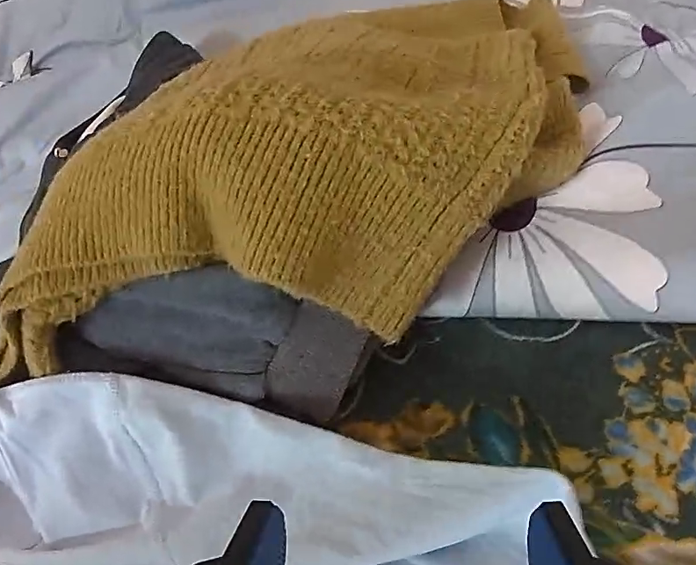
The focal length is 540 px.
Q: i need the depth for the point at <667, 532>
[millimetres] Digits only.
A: 214
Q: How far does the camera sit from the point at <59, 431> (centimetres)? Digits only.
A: 24.7
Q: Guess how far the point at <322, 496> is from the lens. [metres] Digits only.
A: 0.237
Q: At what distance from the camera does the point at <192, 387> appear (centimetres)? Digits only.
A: 26.9
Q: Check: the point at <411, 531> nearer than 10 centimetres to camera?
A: no
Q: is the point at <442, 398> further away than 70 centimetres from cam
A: no
